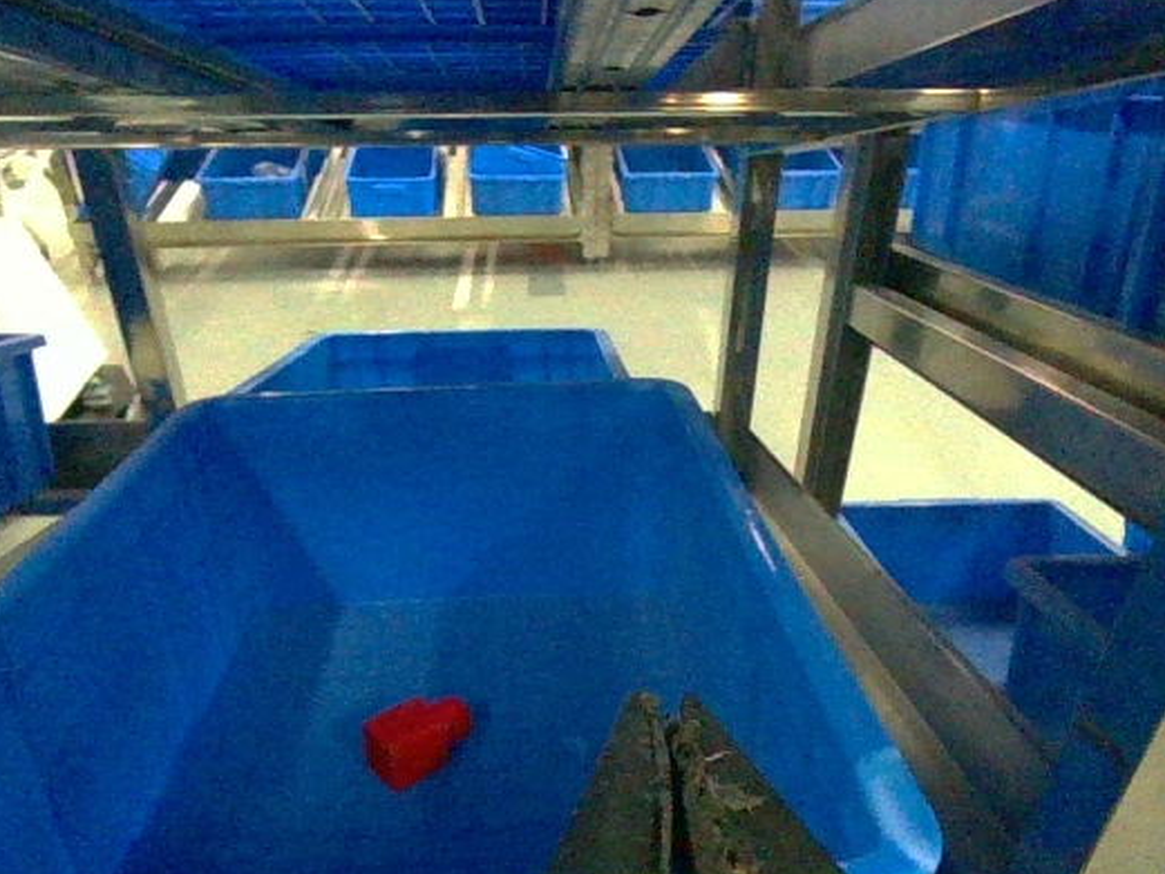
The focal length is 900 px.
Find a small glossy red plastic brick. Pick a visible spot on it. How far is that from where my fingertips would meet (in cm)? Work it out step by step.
Where the fingertips would meet: at (651, 750), depth ~ 10.1 cm
Small glossy red plastic brick: at (412, 736), depth ~ 49.0 cm
Forward = object depth - fingertip depth = 49.0 - 10.1 = 38.9 cm
Right of the fingertips ~ -9.5 cm
Down from the fingertips ~ 8.0 cm
Distance = sqrt(forward**2 + right**2 + down**2) = sqrt(38.9**2 + (-9.5)**2 + 8.0**2) = 40.8 cm
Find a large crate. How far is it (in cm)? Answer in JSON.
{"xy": [542, 356], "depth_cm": 102.1}
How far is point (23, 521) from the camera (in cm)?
98.1
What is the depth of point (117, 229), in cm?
91.1
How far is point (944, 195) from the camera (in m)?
0.95
